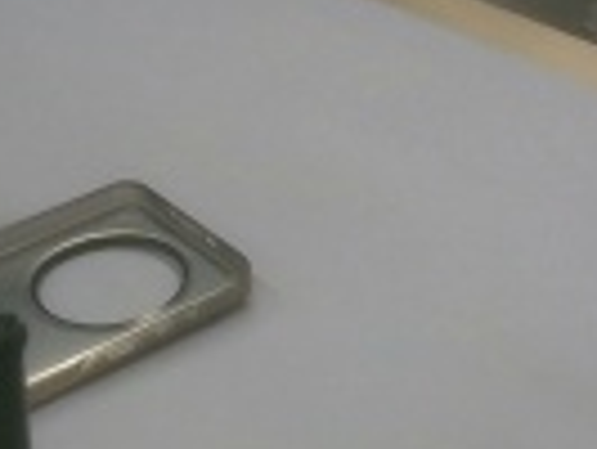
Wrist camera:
What's the depth to the point at <92, 163>? 408 mm
What's the distance from my viewpoint to the point at <388, 410>? 288 mm
From this vantage point, how far off is the point at <47, 195>? 387 mm
